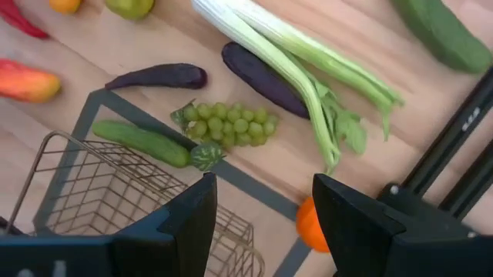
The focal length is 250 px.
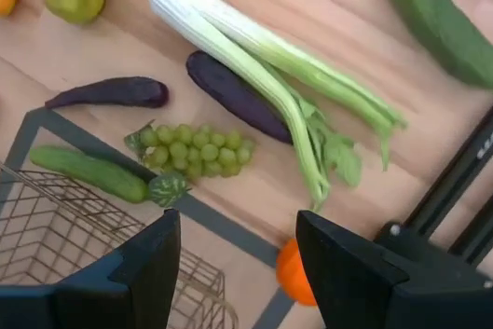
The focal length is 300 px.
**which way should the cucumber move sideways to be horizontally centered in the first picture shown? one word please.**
left

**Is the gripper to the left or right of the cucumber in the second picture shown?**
left

